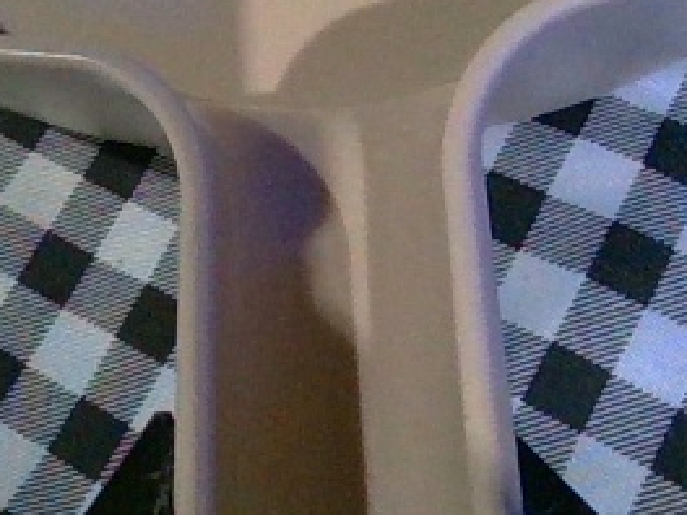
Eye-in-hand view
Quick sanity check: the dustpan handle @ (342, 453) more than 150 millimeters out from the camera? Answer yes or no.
no

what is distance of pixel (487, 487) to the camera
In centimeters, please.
8.5 centimeters

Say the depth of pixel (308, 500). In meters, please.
0.097 meters

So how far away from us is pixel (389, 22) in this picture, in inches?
6.5 inches

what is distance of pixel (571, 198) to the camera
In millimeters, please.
160 millimeters

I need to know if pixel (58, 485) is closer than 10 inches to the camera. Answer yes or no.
yes

